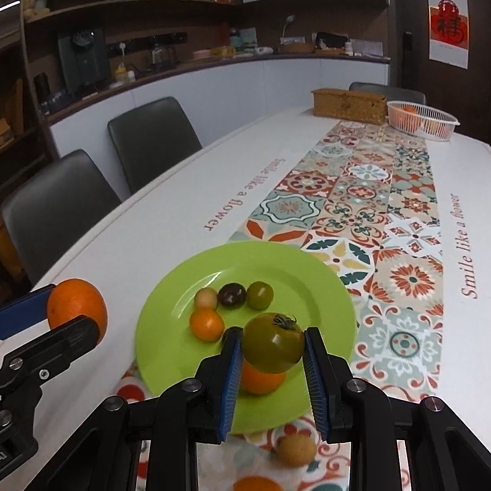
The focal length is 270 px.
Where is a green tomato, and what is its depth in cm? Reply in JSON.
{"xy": [272, 343], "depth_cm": 10.6}
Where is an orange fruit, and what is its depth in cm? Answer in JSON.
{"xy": [74, 298], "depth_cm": 10.7}
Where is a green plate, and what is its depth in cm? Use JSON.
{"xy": [308, 292], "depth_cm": 27.6}
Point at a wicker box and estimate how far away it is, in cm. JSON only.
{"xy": [334, 104], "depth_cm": 78.5}
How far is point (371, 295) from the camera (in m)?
0.28
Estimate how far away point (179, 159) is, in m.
1.02
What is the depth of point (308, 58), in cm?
141.2
